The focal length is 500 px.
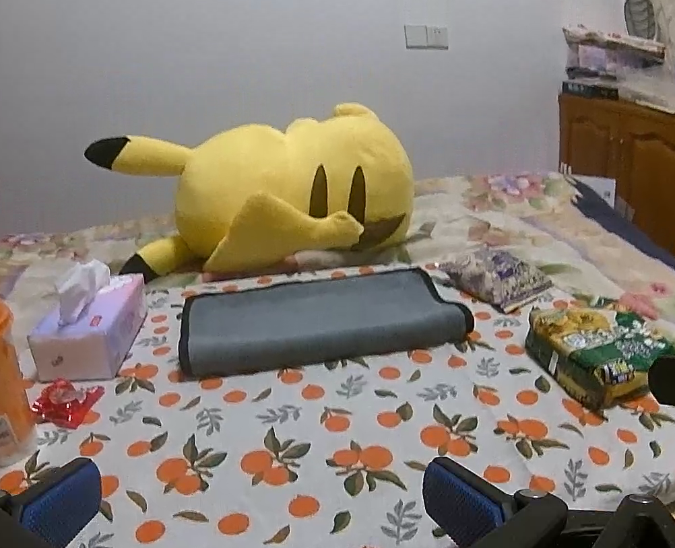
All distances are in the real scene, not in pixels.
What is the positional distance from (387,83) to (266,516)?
1.751 metres

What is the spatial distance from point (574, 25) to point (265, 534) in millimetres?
2246

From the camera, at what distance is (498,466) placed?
1.117ft

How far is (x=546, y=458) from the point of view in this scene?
0.342 meters

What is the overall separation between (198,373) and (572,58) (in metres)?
2.042

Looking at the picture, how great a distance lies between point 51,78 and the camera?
1.525 meters

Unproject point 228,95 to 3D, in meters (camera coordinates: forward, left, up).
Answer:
(1.703, 0.370, 0.652)

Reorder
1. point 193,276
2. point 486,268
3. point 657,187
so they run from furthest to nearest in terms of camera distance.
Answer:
point 657,187, point 193,276, point 486,268

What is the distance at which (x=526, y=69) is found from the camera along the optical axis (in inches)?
73.08

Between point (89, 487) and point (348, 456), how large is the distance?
0.268 m

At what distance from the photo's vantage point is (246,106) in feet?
5.668

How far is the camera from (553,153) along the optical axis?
78.92 inches

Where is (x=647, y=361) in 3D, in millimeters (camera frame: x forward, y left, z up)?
(411, -301, -70)

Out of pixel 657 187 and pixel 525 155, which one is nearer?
pixel 657 187

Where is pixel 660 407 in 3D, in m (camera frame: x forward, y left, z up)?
(0.393, -0.313, -0.111)

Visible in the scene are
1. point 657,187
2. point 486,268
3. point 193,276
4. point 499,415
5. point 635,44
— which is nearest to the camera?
point 499,415

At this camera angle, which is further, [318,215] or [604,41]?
[604,41]

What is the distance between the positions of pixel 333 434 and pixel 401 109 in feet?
5.438

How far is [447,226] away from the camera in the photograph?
3.120ft

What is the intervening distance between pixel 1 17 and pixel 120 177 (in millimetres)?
830

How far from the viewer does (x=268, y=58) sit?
1.683 metres

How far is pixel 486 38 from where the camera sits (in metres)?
1.788

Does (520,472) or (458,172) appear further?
(458,172)
